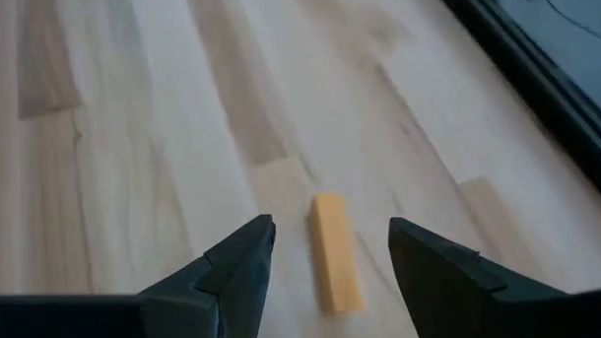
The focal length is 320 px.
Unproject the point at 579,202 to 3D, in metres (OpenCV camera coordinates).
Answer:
(0.192, 0.023, 0.218)

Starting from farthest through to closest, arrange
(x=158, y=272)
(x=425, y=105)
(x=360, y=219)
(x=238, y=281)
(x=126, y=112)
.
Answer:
(x=425, y=105) > (x=126, y=112) > (x=360, y=219) > (x=158, y=272) > (x=238, y=281)

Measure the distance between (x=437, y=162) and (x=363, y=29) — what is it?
0.452 feet

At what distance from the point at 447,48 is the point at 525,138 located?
0.099m

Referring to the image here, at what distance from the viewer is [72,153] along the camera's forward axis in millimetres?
210

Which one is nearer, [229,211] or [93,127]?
[229,211]

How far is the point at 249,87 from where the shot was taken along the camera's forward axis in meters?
0.245

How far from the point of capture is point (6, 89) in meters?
0.230

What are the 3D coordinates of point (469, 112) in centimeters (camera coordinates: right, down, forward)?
(13.0, -4.3, 24.7)

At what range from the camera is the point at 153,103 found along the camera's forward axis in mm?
232

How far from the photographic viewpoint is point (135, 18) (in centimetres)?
27.1

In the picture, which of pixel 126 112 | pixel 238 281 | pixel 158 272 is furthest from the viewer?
pixel 126 112

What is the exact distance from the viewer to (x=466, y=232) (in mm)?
203

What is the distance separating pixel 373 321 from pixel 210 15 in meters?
0.268

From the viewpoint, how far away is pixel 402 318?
17.7 cm

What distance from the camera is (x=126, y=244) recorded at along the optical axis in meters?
0.185

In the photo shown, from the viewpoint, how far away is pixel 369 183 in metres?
0.214

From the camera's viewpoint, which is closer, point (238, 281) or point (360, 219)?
point (238, 281)

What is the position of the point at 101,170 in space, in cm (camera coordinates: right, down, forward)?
(-12.8, 0.1, 20.6)

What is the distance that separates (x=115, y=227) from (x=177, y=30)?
169 millimetres

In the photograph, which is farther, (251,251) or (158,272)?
(158,272)

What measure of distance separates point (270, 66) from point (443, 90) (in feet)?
0.457

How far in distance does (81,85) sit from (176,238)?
14.3cm
